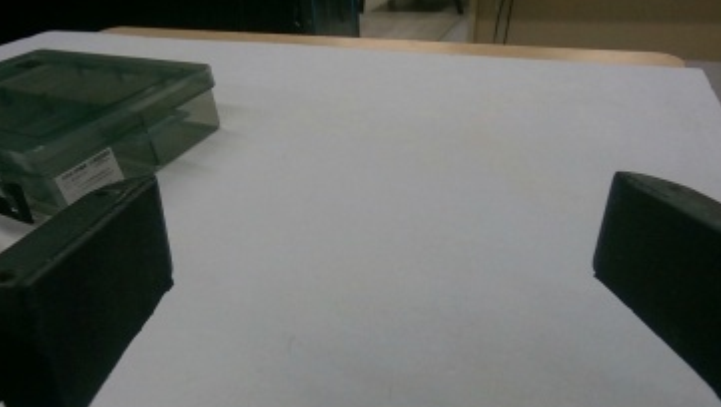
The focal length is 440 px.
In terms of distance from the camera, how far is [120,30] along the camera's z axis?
687 millimetres

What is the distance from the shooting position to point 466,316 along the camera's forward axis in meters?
0.170

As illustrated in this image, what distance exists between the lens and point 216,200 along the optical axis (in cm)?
24.8

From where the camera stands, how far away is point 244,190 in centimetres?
25.5

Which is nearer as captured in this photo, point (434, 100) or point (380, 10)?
point (434, 100)

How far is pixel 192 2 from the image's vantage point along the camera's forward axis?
4.128 feet

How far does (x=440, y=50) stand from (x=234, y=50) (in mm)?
231

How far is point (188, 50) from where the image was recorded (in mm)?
494

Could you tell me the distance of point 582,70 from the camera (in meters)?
0.355

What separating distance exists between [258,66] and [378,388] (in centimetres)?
36.0

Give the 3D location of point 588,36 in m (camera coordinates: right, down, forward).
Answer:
(0.706, -0.518, 1.346)

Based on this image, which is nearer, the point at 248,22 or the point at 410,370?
the point at 410,370

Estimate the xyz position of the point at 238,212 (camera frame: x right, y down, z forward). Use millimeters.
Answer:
(-67, 5, 237)

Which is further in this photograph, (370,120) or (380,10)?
(380,10)

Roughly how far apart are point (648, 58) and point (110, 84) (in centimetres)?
47.2

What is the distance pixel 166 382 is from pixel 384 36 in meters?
2.903

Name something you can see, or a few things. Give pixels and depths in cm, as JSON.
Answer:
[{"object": "box", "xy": [56, 116], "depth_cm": 25.5}]

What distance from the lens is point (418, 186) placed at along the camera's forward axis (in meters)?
0.244
